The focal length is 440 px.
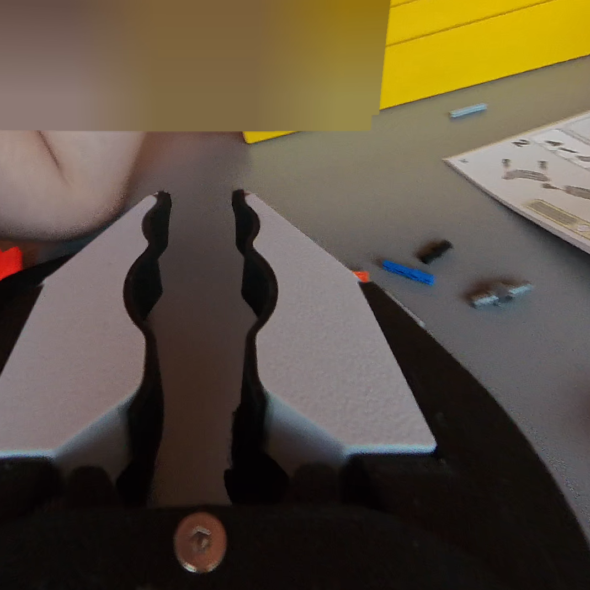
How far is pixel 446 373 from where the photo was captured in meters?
0.084

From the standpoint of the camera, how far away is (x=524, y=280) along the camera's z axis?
0.219m

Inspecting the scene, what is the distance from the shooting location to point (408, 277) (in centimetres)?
23.2

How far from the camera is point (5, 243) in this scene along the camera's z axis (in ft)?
4.190

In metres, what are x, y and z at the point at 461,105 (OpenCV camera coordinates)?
(0.116, -0.142, 0.335)

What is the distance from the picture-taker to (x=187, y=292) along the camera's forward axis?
0.808 feet

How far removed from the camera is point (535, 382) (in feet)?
0.635

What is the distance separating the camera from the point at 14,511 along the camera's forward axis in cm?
5.5

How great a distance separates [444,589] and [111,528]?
3.6cm

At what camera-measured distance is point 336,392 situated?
0.077m

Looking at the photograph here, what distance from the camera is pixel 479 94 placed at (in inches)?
13.44

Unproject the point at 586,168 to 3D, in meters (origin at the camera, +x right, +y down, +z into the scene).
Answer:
(0.151, -0.072, 0.266)

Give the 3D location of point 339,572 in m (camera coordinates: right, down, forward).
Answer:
(0.004, 0.029, 0.054)
